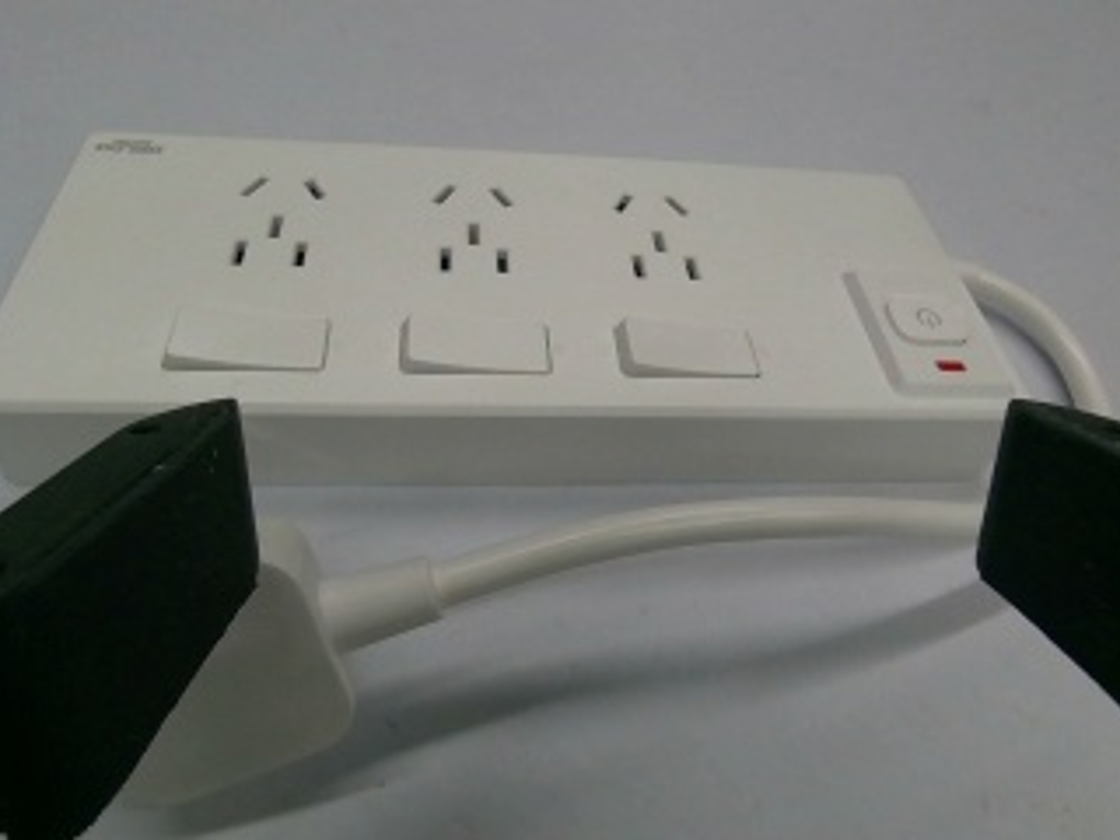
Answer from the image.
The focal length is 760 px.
Prompt: Reading the scene left to right like a line of text, which comes first, the power strip at (x=526, y=299) or the white plug at (x=253, y=673)?
1) the power strip
2) the white plug
Response: 2

Prompt: The white plug at (x=253, y=673) sits toward which compass direction, east or west, if this photo was taken with the camera level and looking south?
1) east
2) west
Response: 1

Prompt: A robot reported the power strip at (x=526, y=299) as the more distant object compared with the white plug at (x=253, y=673). Was that report accurate?
1) yes
2) no
Response: 1

Prompt: Assuming the power strip at (x=526, y=299) and the white plug at (x=253, y=673) were identical in real size, which would cover fewer pixels, the power strip at (x=526, y=299) or the white plug at (x=253, y=673)?
1) the power strip
2) the white plug
Response: 1

